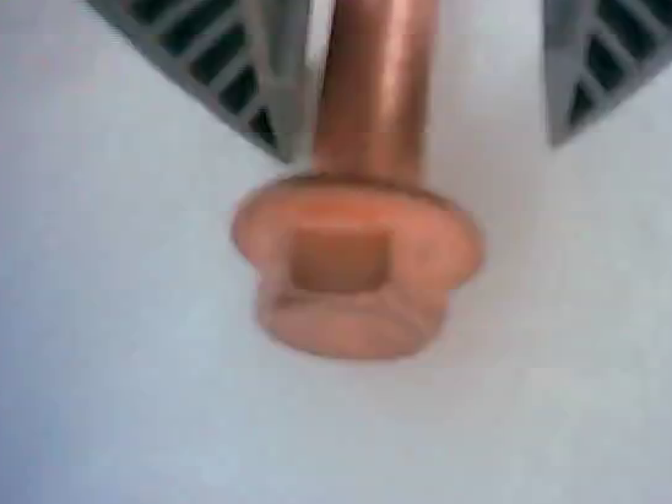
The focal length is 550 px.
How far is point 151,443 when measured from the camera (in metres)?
0.15

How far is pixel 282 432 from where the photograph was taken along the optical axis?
153mm

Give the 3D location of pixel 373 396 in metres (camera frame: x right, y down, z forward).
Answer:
(0.010, 0.039, 0.150)

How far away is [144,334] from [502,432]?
0.10 meters

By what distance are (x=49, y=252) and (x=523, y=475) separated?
139mm

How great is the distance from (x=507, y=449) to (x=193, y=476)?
0.09 metres

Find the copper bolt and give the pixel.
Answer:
[356,256]

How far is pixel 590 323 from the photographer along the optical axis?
141 mm

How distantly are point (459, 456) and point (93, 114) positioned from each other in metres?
0.13

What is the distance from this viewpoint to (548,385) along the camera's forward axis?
0.15 meters

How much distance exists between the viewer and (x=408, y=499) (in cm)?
15.8

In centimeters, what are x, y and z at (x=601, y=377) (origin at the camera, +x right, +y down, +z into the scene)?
(7.1, 3.3, 14.6)

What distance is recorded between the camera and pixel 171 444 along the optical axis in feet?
0.51

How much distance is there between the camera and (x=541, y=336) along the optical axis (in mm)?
143

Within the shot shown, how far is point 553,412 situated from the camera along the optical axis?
0.488 ft
